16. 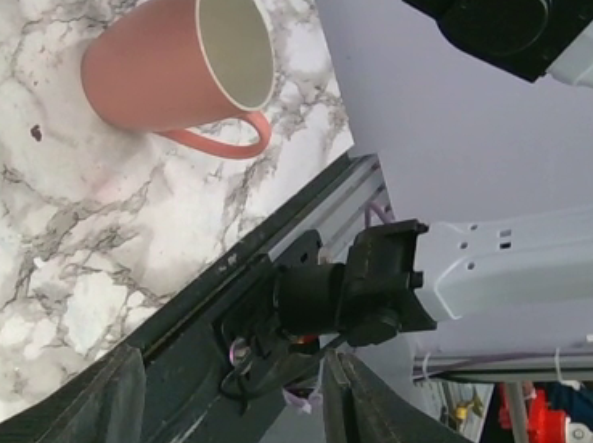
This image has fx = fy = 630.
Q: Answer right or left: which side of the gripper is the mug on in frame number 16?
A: Left.
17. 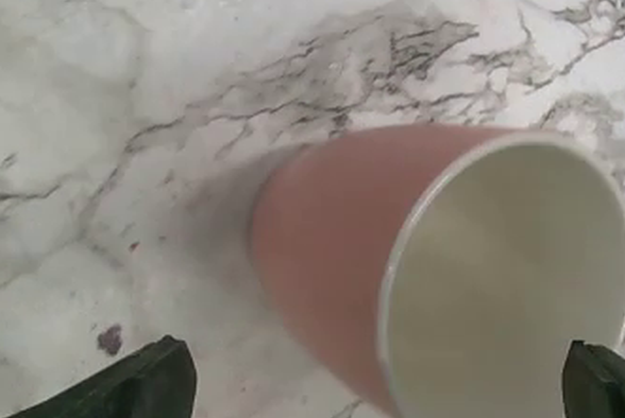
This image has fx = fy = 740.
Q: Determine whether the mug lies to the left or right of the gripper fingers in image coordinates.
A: Right.
